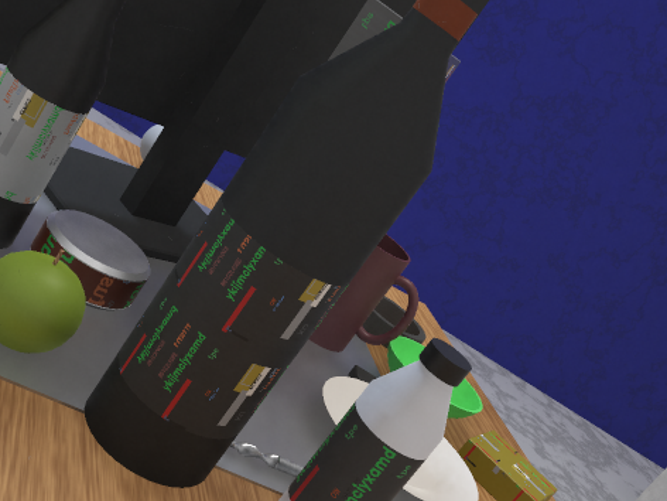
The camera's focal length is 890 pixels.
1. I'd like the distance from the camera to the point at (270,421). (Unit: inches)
26 inches.
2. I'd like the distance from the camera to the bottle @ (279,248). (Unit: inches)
18 inches.
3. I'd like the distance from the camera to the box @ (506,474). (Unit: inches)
32 inches.
